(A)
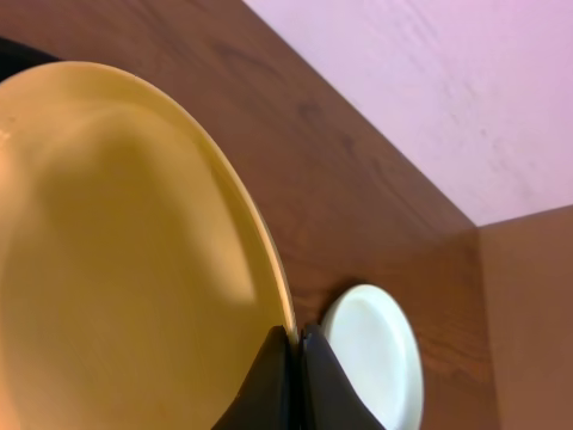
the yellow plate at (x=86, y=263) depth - 149 millimetres
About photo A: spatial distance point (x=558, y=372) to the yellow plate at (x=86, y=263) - 764 millimetres
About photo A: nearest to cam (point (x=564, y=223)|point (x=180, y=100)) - point (x=180, y=100)
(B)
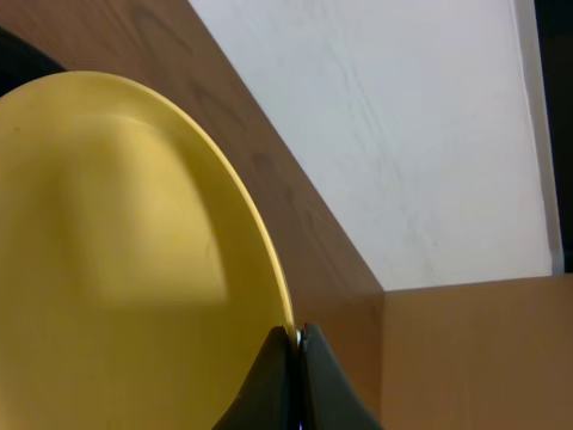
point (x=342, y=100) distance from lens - 577 millimetres
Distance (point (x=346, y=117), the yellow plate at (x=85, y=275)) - 516 millimetres
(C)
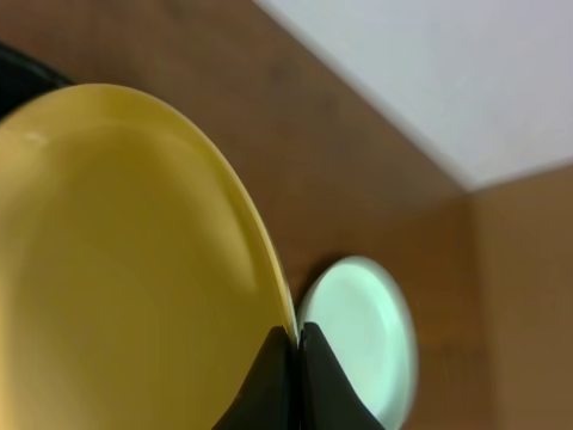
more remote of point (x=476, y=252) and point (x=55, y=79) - point (x=476, y=252)
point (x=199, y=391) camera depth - 126 millimetres
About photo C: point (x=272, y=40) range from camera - 481 millimetres
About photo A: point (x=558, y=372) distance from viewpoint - 642 millimetres
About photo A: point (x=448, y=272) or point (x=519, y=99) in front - point (x=519, y=99)
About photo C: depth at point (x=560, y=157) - 694 millimetres
